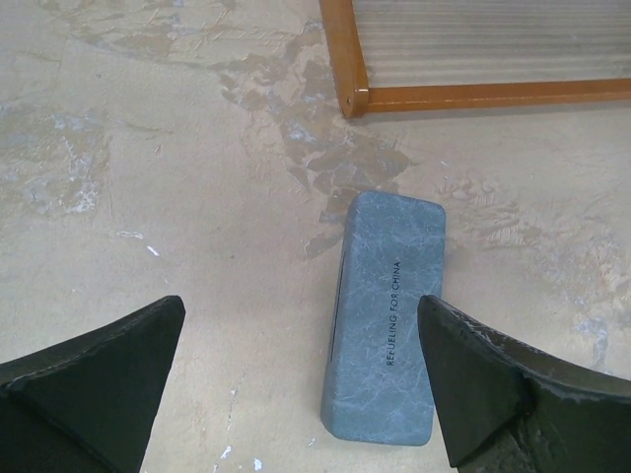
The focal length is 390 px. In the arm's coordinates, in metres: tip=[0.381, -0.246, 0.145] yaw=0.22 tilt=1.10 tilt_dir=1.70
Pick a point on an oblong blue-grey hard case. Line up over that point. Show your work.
Oblong blue-grey hard case: pixel (378, 401)
Spot straight below the gripper: (276, 321)
Gap right in the picture ≈ 0.061 m
Gap up in the picture ≈ -0.051 m
Picture right, in the arm's axes = (cos(yaw), sin(yaw)) = (cos(0.22), sin(0.22)) = (0.976, 0.218)
Picture up, in the arm's axes = (-sin(yaw), cos(yaw)) = (-0.218, 0.976)
Move = gap right × picture right + gap up × picture up = 0.061 × (0.976, 0.218) + (-0.051) × (-0.218, 0.976) = (0.071, -0.036) m
Target = tip + move = (0.381, -0.246) + (0.071, -0.036) = (0.452, -0.282) m
Distance to move = √(0.071² + (-0.036)²) = 0.080 m
Lined up before moving (within 0.02 m)? 0.080 ≥ 0.02, so no
